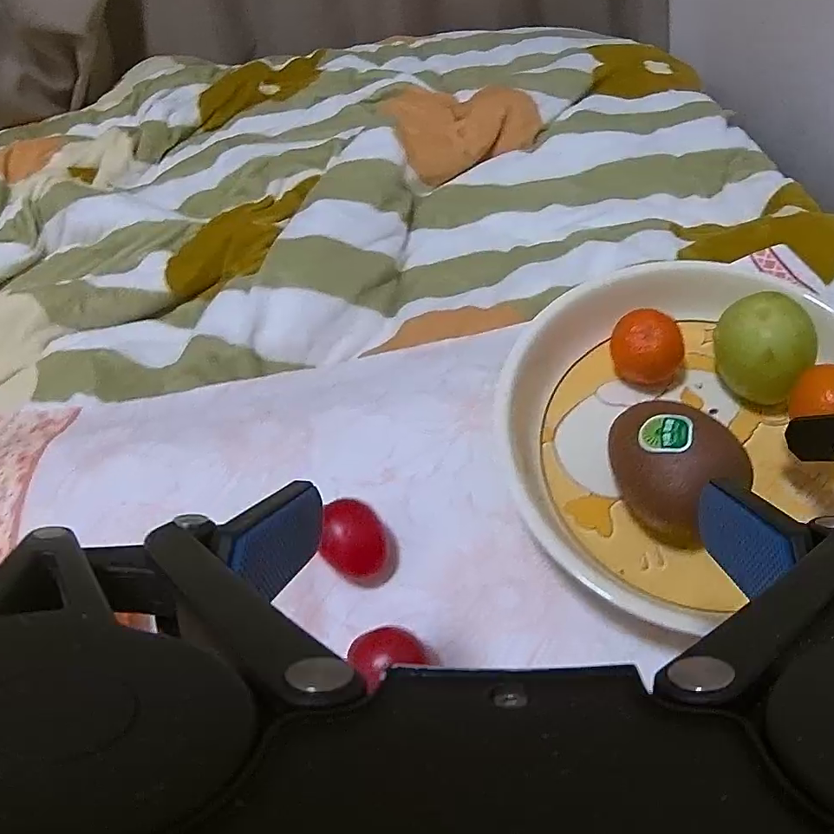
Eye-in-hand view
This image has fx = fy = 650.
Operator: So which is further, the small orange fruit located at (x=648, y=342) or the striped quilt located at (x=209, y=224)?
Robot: the striped quilt
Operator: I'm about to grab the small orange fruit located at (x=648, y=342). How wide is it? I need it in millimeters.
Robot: 36 millimetres
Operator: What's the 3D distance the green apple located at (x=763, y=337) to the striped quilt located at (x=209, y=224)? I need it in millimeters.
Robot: 667 millimetres
